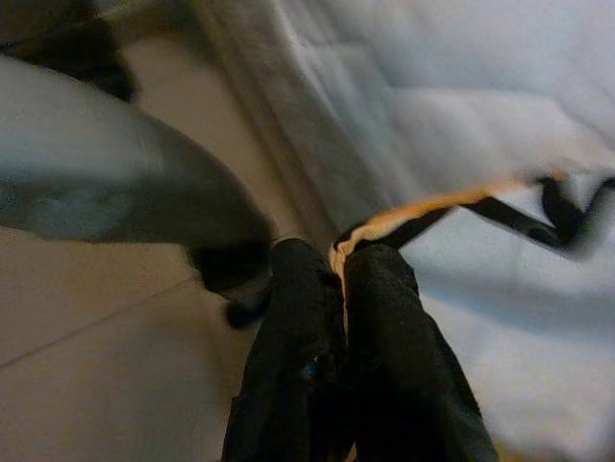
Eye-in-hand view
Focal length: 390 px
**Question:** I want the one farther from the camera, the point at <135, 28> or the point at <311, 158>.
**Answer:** the point at <135, 28>

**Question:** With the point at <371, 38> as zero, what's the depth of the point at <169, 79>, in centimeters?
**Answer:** 70.8 cm

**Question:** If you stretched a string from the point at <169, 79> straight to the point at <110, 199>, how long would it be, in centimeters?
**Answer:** 79.6 cm

